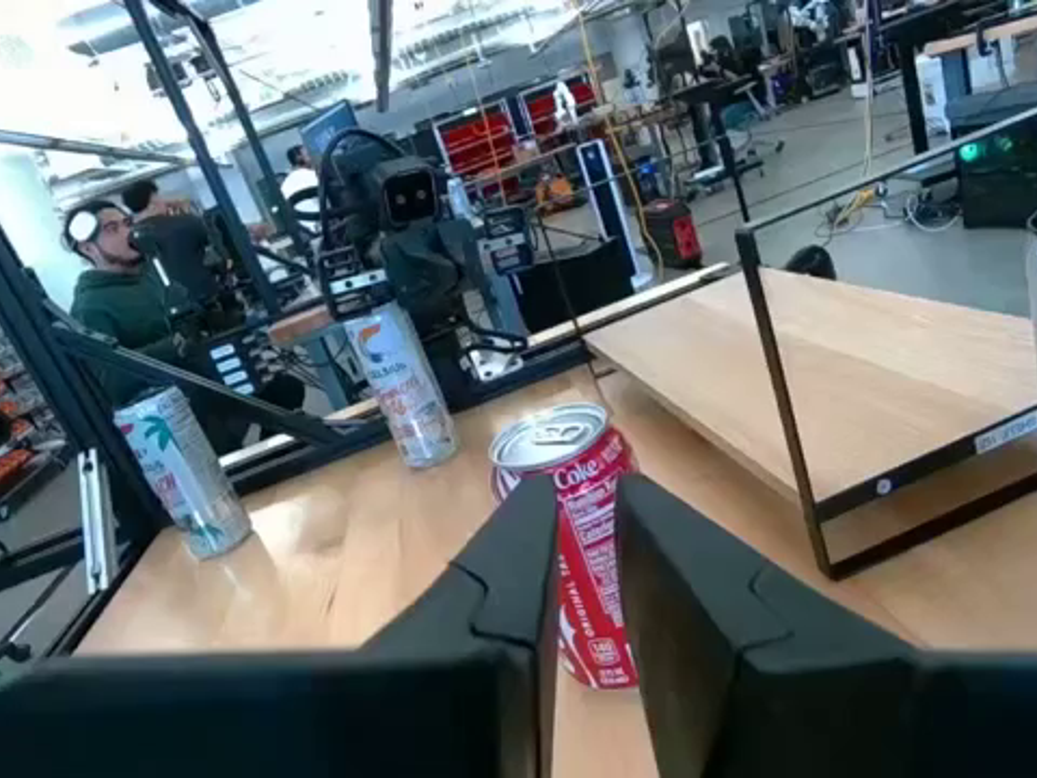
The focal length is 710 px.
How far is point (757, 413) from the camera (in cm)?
42.9
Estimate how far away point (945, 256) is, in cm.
321.1
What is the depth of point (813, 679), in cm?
5.1
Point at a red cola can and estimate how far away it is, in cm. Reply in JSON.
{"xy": [564, 444], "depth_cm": 29.2}
